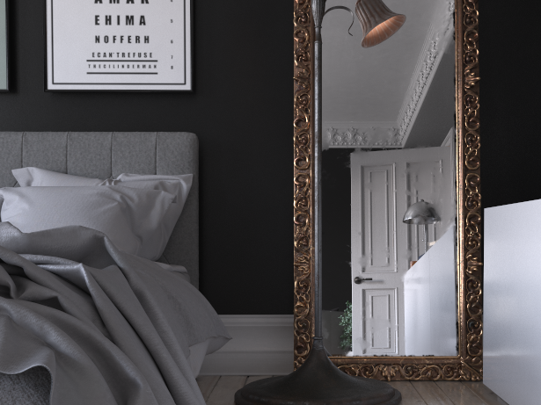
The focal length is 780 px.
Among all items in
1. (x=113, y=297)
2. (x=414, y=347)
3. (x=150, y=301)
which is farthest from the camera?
(x=414, y=347)

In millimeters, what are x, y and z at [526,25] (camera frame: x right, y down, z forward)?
(1383, -953, 4230)

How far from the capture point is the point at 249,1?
4.30 meters

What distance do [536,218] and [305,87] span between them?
1677 mm

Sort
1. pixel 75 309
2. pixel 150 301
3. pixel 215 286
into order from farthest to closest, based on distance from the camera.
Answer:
pixel 215 286 > pixel 150 301 > pixel 75 309

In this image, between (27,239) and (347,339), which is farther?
(347,339)

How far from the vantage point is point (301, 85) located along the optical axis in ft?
13.7

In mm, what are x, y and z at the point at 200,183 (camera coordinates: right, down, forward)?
(-378, -102, 4267)

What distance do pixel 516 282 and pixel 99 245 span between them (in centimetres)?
176

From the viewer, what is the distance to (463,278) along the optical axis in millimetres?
3991

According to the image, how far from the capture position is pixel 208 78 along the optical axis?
429 cm

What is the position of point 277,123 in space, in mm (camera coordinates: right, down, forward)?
(40, -424, 4264)

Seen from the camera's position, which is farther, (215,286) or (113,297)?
(215,286)

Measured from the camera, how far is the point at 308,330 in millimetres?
3995

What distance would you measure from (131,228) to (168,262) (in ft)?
1.41

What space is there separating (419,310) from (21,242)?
2.52 metres

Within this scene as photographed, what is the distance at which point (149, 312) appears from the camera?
2042mm

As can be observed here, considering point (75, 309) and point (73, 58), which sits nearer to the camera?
point (75, 309)

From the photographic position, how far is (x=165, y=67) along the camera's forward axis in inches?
167

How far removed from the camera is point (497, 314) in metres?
3.37

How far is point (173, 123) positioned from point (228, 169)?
15.1 inches

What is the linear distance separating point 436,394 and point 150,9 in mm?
2480

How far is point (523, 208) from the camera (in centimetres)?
300
